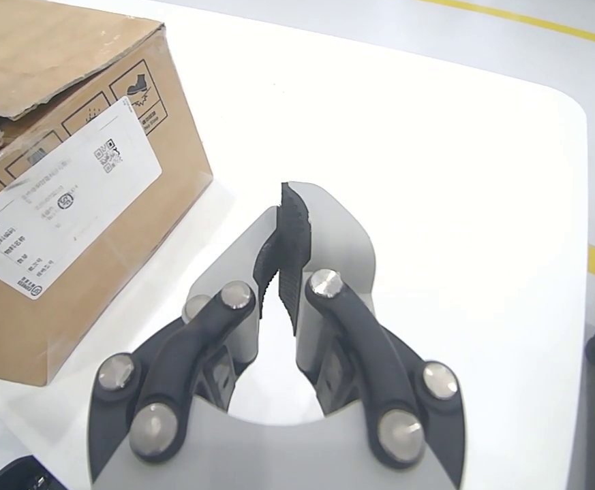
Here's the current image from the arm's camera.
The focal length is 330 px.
The distance from the camera to the point at (450, 98) is 39.5 centimeters.
From the lens, the point at (102, 128) is about 20.1 centimeters away.
From the viewpoint of this photo, the point at (231, 155) is 36.2 centimeters away.
When the point at (582, 407) and the point at (471, 130) are compared by distance to the camera, the closer is the point at (471, 130).
